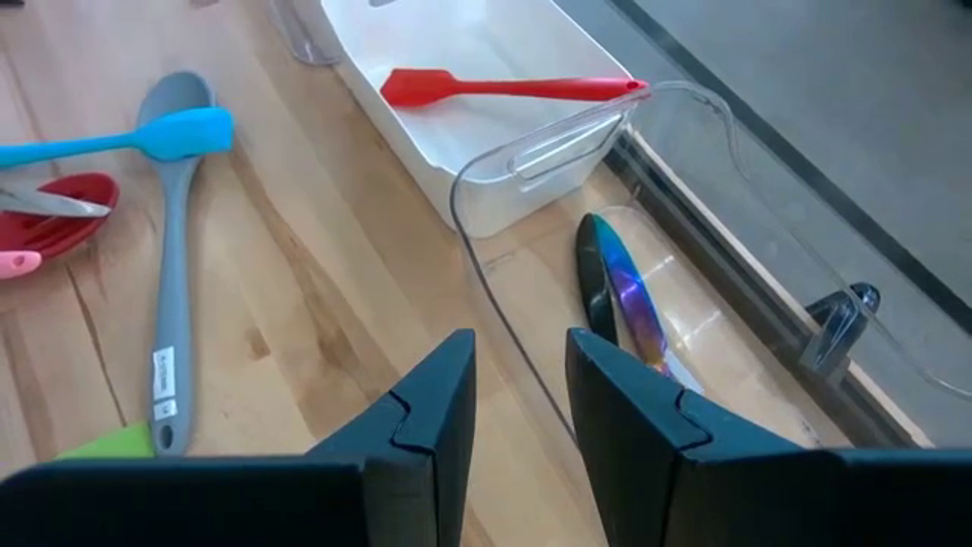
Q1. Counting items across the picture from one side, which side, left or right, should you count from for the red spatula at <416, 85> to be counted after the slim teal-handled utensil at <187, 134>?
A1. left

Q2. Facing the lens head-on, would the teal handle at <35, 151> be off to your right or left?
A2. right

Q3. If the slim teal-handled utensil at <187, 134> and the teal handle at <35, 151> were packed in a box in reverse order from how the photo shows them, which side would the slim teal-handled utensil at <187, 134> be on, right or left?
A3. left

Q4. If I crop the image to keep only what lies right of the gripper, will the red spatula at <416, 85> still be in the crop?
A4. no

